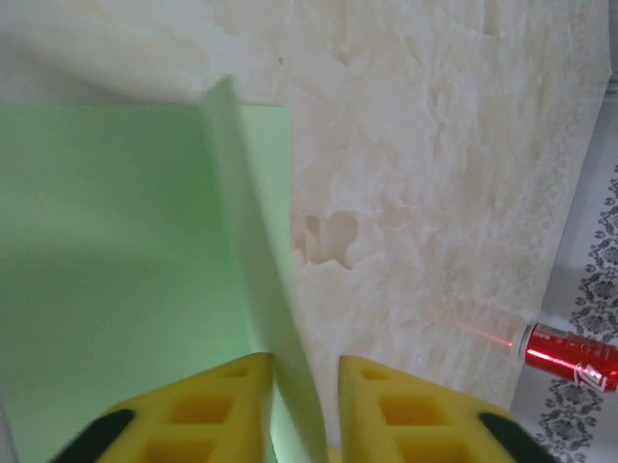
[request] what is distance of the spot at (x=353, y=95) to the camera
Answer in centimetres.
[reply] 16.6
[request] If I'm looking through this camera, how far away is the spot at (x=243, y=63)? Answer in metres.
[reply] 0.123
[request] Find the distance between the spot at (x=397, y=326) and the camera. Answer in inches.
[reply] 9.6
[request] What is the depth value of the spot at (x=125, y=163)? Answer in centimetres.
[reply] 10.2
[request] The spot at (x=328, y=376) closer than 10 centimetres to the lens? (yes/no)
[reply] No
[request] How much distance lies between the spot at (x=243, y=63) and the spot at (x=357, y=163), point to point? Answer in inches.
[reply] 2.9
